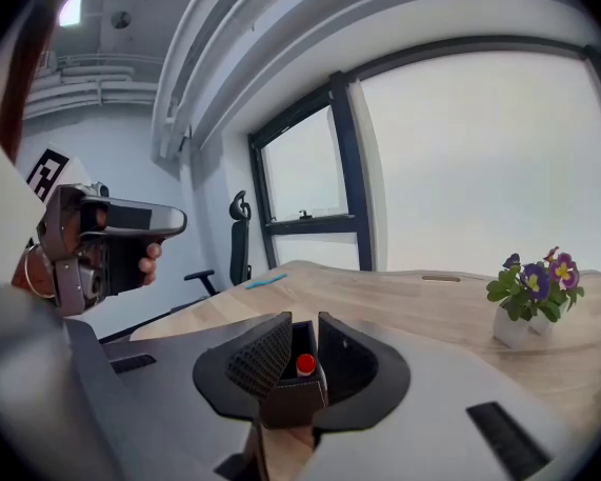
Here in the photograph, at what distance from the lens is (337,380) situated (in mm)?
76

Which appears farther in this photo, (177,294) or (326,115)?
(177,294)

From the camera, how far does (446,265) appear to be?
0.627 metres

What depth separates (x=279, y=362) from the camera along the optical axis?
0.088 m

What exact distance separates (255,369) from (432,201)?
0.895 m

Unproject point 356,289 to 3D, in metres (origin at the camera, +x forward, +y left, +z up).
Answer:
(0.457, -0.169, -0.151)

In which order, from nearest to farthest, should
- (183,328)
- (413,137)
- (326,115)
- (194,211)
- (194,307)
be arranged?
(183,328) < (194,307) < (413,137) < (326,115) < (194,211)

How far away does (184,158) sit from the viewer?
1.374 m

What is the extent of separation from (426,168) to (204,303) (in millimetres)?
1117

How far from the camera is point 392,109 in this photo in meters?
0.606

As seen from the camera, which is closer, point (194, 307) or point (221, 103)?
point (194, 307)

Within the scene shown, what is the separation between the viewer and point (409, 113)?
1.824ft

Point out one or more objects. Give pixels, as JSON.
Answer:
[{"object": "holder", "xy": [292, 400]}]

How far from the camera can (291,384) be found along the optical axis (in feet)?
0.377

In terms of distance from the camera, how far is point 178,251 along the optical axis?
1.648 meters

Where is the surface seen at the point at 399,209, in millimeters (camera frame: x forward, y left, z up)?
(741, -518, 159)

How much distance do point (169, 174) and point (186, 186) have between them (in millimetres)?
536

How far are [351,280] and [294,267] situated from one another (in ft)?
1.006
